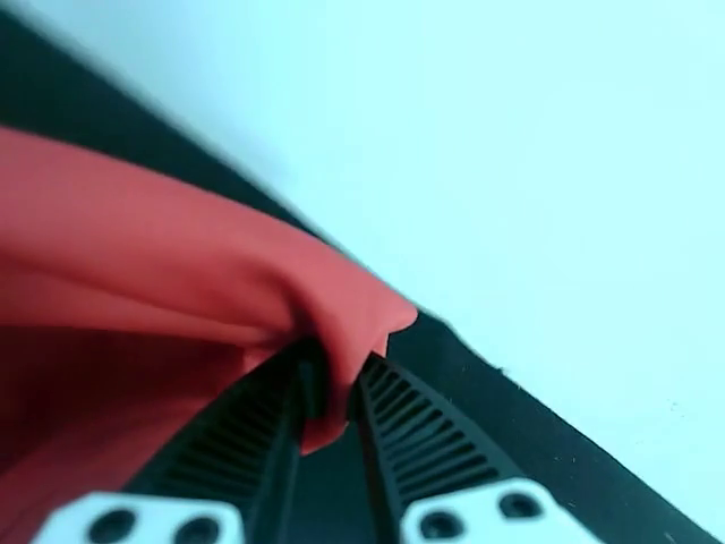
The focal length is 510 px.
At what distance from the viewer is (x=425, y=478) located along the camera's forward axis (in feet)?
0.284

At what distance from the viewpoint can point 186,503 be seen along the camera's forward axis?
0.245 feet

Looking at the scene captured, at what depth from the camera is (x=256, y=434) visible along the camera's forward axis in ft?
0.310

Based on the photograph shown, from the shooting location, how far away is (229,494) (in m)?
0.081

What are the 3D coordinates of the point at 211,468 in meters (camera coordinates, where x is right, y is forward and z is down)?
(-0.027, 0.086, 0.033)

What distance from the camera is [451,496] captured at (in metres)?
0.079

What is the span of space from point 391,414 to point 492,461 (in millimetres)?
23

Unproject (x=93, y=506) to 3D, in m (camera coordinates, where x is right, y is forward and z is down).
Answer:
(-0.040, 0.072, 0.033)

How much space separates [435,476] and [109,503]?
0.050 m

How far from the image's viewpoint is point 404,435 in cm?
9.6

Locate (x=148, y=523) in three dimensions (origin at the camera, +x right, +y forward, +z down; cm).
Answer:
(-3.1, 7.1, 3.5)

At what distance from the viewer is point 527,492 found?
0.079 meters

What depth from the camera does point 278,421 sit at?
0.326ft

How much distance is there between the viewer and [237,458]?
8.9 centimetres
